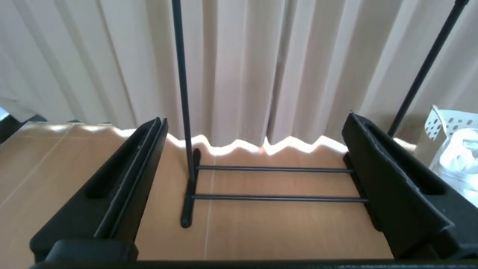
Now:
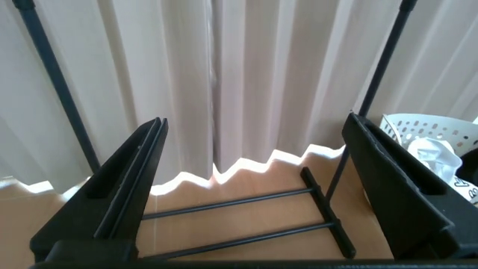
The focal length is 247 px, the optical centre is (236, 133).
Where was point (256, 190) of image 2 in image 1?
[300, 164]
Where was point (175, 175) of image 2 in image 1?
[232, 141]
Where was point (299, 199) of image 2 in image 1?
[339, 177]
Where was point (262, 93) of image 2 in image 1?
[319, 76]
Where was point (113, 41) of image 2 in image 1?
[210, 18]
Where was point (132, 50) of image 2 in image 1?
[223, 26]
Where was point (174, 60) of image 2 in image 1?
[251, 38]
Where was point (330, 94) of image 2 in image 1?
[382, 86]
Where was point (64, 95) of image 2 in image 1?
[182, 48]
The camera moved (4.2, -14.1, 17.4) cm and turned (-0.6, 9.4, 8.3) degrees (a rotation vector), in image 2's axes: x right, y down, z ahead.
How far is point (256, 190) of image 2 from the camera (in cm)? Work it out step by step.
Same point in image 1: (300, 164)
Lens distortion: small
Corrected for the turn = (300, 164) rotated by (0.6, -9.4, -8.3) degrees = (262, 154)
Shift in y = 154 − 190 = -36 px
Pixels from centre = 154 − 133 = 21 px
Depth = (focal length × move down − pixels from centre × move ahead) / shift = (247 × (-14.1) − 21 × 17.4) / (-36) = (-3482.7 − 365.4) / (-36) = -3848.1 / (-36) = 106.9 cm
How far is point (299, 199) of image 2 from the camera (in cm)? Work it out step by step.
Same point in image 1: (339, 177)
Lens distortion: small
Corrected for the turn = (339, 177) rotated by (0.6, -9.4, -8.3) degrees = (299, 160)
Shift in y = 160 − 199 = -39 px
Pixels from centre = 160 − 133 = 27 px
Depth = (focal length × move down − pixels from centre × move ahead) / shift = (247 × (-14.1) − 27 × 17.4) / (-39) = (-3482.7 − 469.8) / (-39) = -3952.5 / (-39) = 101.3 cm
